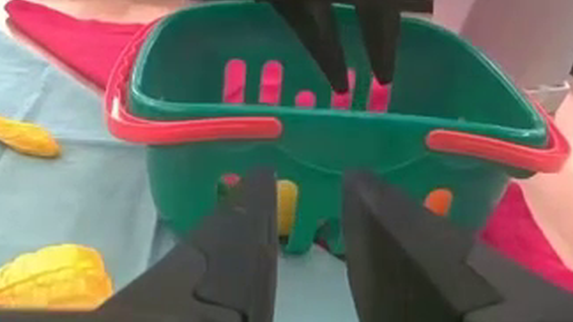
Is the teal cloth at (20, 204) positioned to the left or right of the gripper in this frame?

Left.

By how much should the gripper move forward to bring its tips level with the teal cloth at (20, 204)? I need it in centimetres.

20.3 cm.

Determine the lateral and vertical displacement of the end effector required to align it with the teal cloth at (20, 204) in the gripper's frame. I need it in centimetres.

Left by 14.4 cm / down by 11.8 cm.

